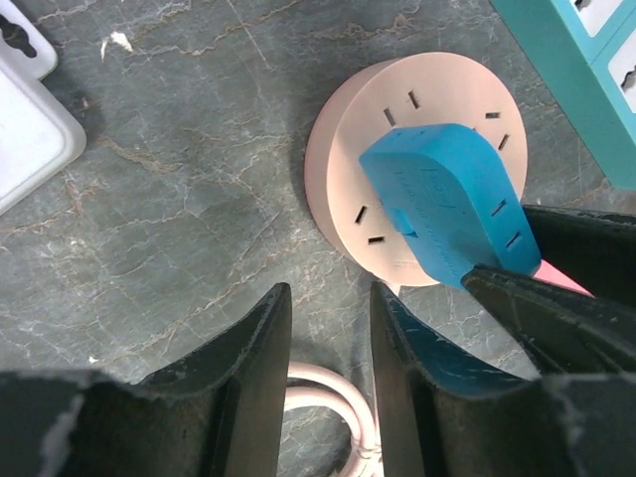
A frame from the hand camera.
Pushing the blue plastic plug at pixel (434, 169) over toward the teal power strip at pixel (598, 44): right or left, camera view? right
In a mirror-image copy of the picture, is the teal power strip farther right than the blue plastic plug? no
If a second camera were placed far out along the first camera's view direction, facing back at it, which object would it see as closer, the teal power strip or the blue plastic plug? the teal power strip
